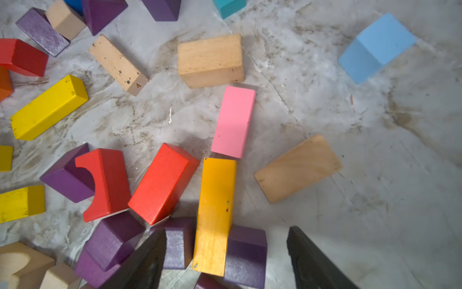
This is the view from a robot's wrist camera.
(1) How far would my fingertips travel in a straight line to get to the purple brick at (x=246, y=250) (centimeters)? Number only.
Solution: 3.6
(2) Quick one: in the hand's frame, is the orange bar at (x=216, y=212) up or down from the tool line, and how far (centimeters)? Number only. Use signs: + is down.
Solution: 2.5
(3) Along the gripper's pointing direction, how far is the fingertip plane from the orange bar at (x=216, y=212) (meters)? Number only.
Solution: 0.038
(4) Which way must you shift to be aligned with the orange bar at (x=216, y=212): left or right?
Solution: left
